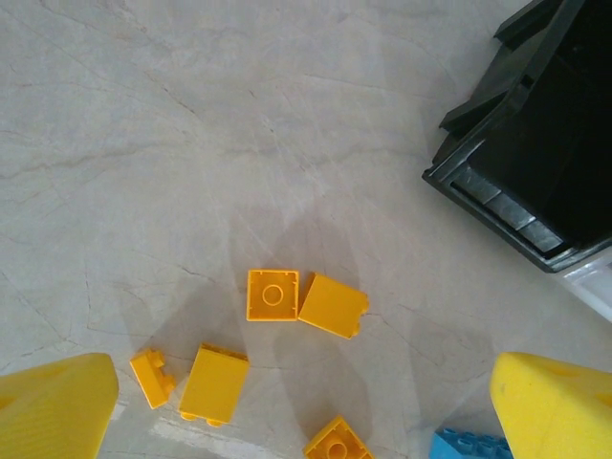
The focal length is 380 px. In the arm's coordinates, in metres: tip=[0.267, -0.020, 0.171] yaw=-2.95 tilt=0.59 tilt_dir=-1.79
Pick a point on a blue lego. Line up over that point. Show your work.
Blue lego: at (451, 444)
Spot straight below the gripper: (240, 304)
Error right in the image ≈ 0.140 m
Error up in the image ≈ -0.097 m
Image right, in the arm's axes = (cos(yaw), sin(yaw)) = (cos(-2.95), sin(-2.95)) = (-0.982, -0.190)
Image up, in the arm's axes = (-sin(yaw), cos(yaw)) = (0.190, -0.982)
Move = error right × image right + error up × image up = 0.140 × (-0.982, -0.190) + (-0.097) × (0.190, -0.982) = (-0.156, 0.069) m
Target = tip + move = (0.267, -0.020) + (-0.156, 0.069) = (0.111, 0.049) m
Length of the move = √((-0.156)² + 0.069²) = 0.171 m
Already lined up (within 0.02 m)? 0.171 ≥ 0.02, so no
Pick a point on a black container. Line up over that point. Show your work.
Black container: at (523, 158)
Spot straight below the gripper: (240, 304)
Error right in the image ≈ 0.218 m
Error up in the image ≈ 0.106 m
Image right, in the arm's axes = (cos(yaw), sin(yaw)) = (cos(-2.95), sin(-2.95)) = (-0.982, -0.190)
Image up, in the arm's axes = (-sin(yaw), cos(yaw)) = (0.190, -0.982)
Move = error right × image right + error up × image up = 0.218 × (-0.982, -0.190) + 0.106 × (0.190, -0.982) = (-0.194, -0.146) m
Target = tip + move = (0.267, -0.020) + (-0.194, -0.146) = (0.073, -0.166) m
Length of the move = √((-0.194)² + (-0.146)²) = 0.243 m
Already lined up (within 0.02 m)? 0.243 ≥ 0.02, so no
